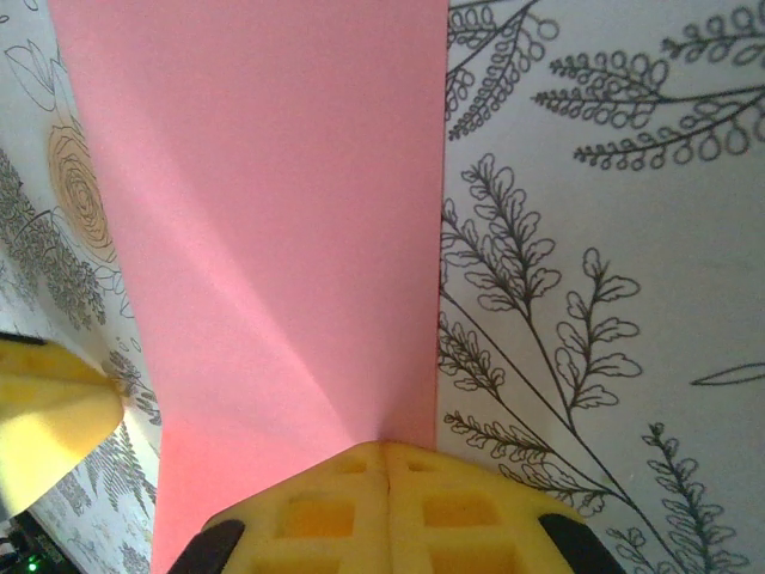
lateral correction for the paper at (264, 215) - Left.
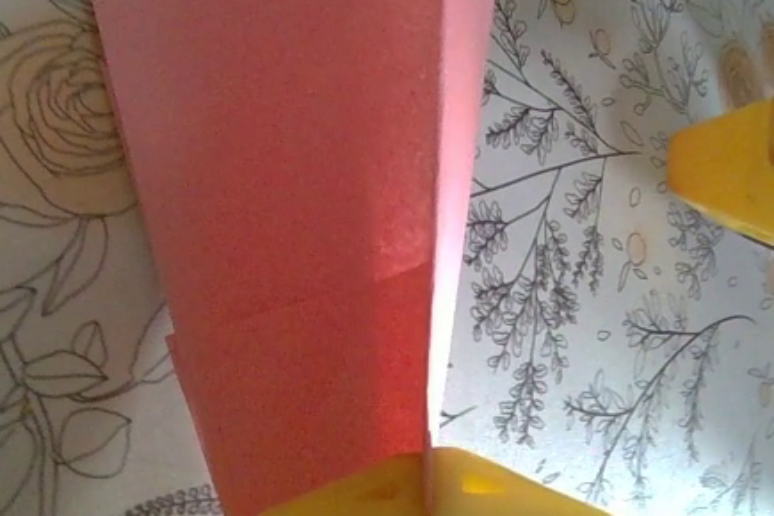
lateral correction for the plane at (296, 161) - Left.
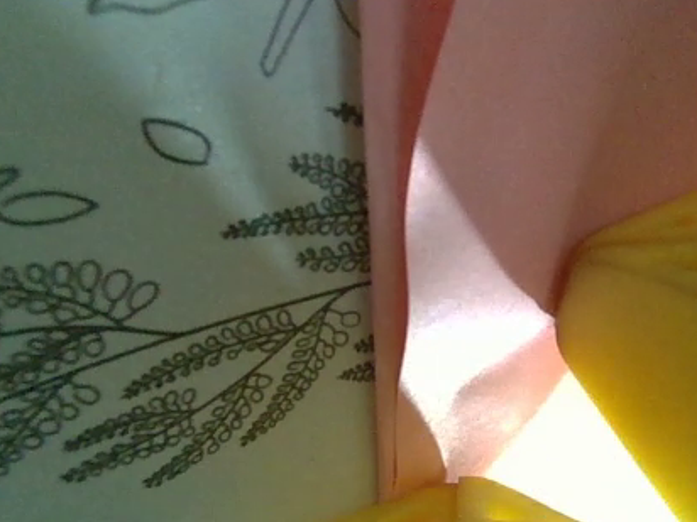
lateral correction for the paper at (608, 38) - Right.
